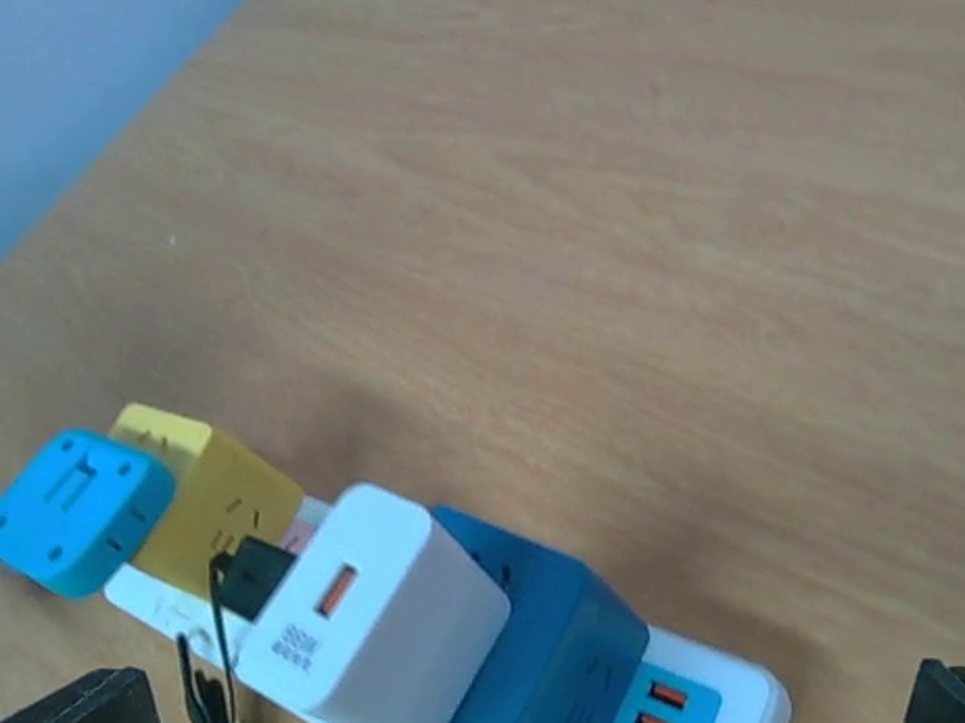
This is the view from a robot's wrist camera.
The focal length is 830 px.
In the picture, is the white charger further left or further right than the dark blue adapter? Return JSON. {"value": "left"}
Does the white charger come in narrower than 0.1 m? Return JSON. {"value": true}
